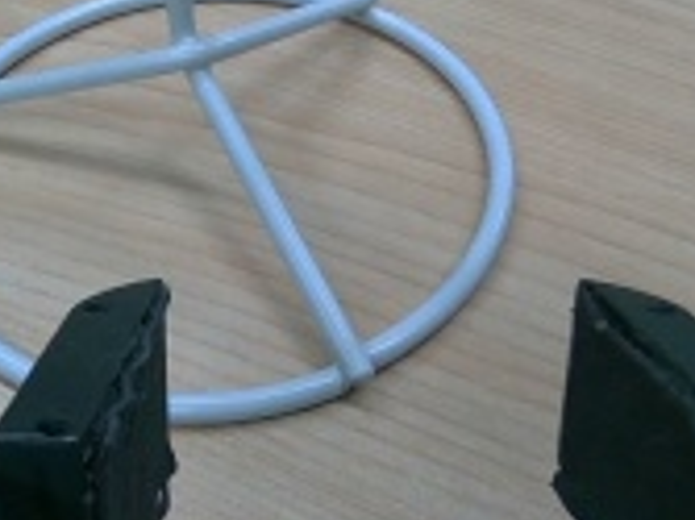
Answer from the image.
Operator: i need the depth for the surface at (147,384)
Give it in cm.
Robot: 9.0
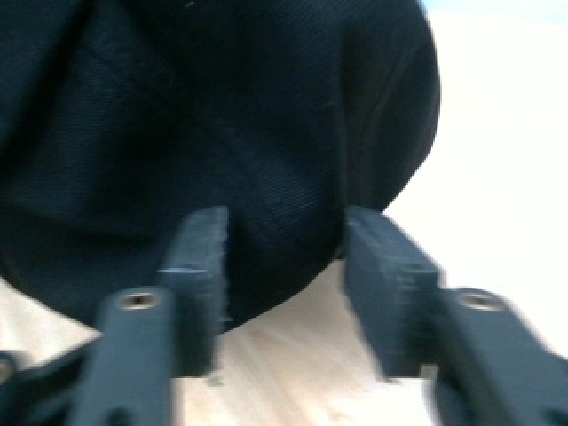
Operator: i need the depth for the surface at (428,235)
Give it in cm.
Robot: 24.2
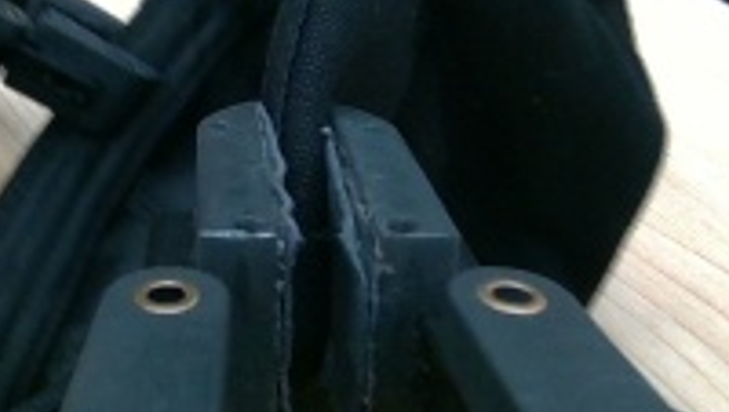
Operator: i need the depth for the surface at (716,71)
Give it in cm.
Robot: 29.9
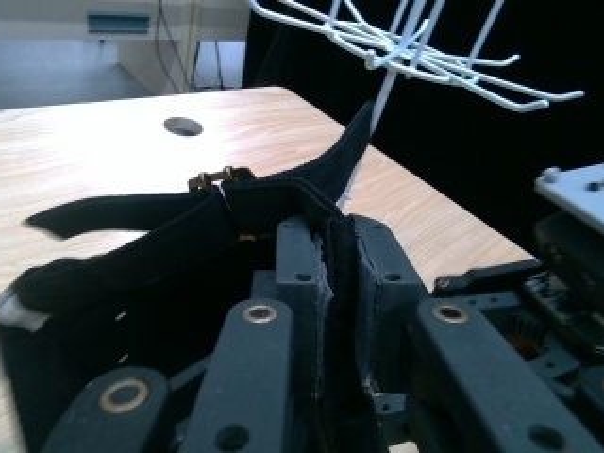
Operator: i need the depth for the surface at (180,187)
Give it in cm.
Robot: 41.9
